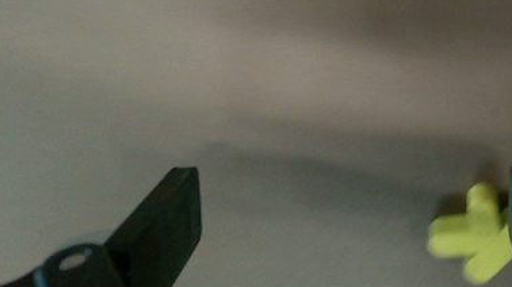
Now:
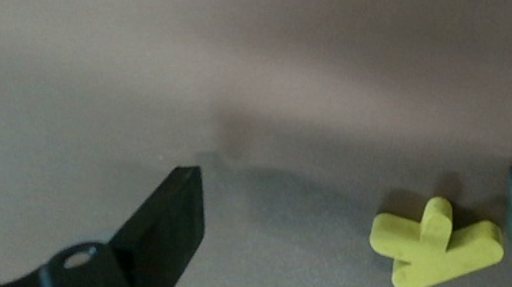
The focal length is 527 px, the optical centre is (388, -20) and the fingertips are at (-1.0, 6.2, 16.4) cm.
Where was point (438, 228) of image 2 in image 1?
[482, 213]
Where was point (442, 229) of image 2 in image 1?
[487, 214]
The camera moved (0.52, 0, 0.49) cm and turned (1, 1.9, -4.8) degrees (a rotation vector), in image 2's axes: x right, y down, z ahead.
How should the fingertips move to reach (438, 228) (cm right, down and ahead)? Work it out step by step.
Match in image 1: (482, 213)
Lens distortion: too large to triangulate
Depth ≈ 14.5 cm
Right of the camera = (x - centre x) · depth / focal length = (438 - 388) · 14.5 / 527 = 1.4 cm
Down from the camera = (y - centre y) · depth / focal length = (228 - (-20)) · 14.5 / 527 = 6.8 cm
Offset = (right, down, depth) - fingertips = (1.4, 6.8, 14.5) - (-1.0, 6.2, 16.4) = (2.4, 0.6, -1.9) cm
Between the fingers? maybe
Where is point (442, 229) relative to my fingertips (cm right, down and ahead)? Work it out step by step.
Match in image 1: (487, 214)
Lens distortion: small
With the camera's turn undone = (487, 214) rotated by (-1, -1.9, 4.8) degrees = (449, 231)
Disparity in x = 449 - 442 = 7 px, too small to triangulate
Depth ≈ 14.5 cm
Right of the camera = (x - centre x) · depth / focal length = (442 - 388) · 14.5 / 527 = 1.5 cm
Down from the camera = (y - centre y) · depth / focal length = (229 - (-20)) · 14.5 / 527 = 6.9 cm
Offset = (right, down, depth) - fingertips = (1.5, 6.9, 14.5) - (-1.0, 6.2, 16.4) = (2.5, 0.7, -1.9) cm
Between the fingers? maybe
